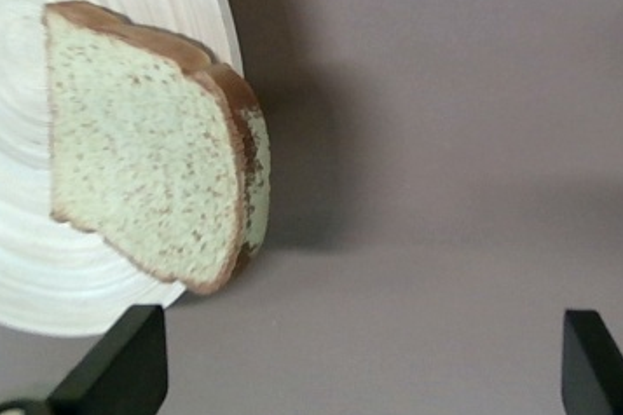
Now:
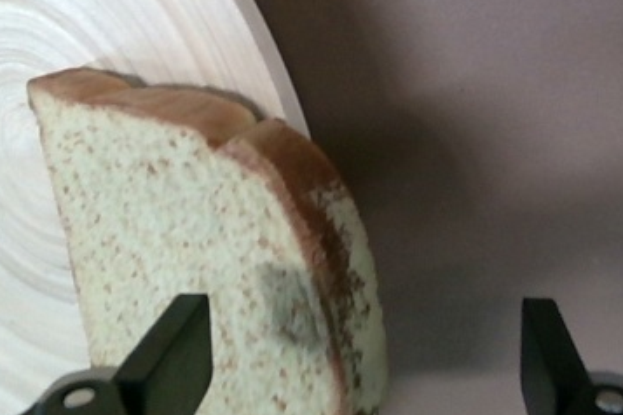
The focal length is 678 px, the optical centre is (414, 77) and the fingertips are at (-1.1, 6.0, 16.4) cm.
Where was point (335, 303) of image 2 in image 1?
[244, 175]
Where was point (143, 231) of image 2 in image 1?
[120, 119]
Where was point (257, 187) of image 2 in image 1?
[209, 102]
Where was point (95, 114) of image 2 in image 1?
[99, 37]
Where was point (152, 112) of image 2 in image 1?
[145, 45]
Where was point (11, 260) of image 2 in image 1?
out of view
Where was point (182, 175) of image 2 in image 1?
[159, 87]
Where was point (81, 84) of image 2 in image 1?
[87, 14]
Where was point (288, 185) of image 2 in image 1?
[229, 104]
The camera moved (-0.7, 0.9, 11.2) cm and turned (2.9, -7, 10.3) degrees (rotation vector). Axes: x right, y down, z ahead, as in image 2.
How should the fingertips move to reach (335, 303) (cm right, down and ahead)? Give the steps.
Same point in image 1: (244, 175)
Lens distortion: small
Without the rotation = (244, 175) rotated by (-2.9, 7, -10.3) degrees = (351, 229)
Shift in y = 229 - 303 = -74 px
Pixels from centre = 229 - 77 = 152 px
Depth = (focal length * move down - pixels from centre * move ahead) / shift = (678 * 0.9 - 152 * 11.2) / (-74) = (610.2 - 1702.4) / (-74) = -1092.2 / (-74) = 14.8 cm
Right of the camera = (x - centre x) * depth / focal length = (335 - 414) * 14.8 / 678 = -1.7 cm
Down from the camera = (y - centre y) * depth / focal length = (303 - 77) * 14.8 / 678 = 4.9 cm
Offset = (right, down, depth) - fingertips = (-1.7, 4.9, 14.8) - (-1.1, 6.0, 16.4) = (-0.6, -1.1, -1.6) cm
Between the fingers? maybe
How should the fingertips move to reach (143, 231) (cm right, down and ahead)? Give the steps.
Same point in image 1: (120, 119)
Lens distortion: small
Without the rotation = (120, 119) rotated by (-2.9, 7, -10.3) degrees = (227, 194)
Shift in x = 227 - 143 = 84 px
Pixels from centre = 227 - 414 = -187 px
Depth = (focal length * move right - pixels from centre * move ahead) / shift = (678 * (-0.7) - (-187) * 11.2) / 84 = (-474.6 - (-2094.4)) / 84 = 1619.8 / 84 = 19.3 cm
Right of the camera = (x - centre x) * depth / focal length = (143 - 414) * 19.3 / 678 = -7.7 cm
Down from the camera = (y - centre y) * depth / focal length = (231 - 77) * 19.3 / 678 = 4.4 cm
Offset = (right, down, depth) - fingertips = (-7.7, 4.4, 19.3) - (-1.1, 6.0, 16.4) = (-6.6, -1.6, 2.9) cm
Between the fingers? no
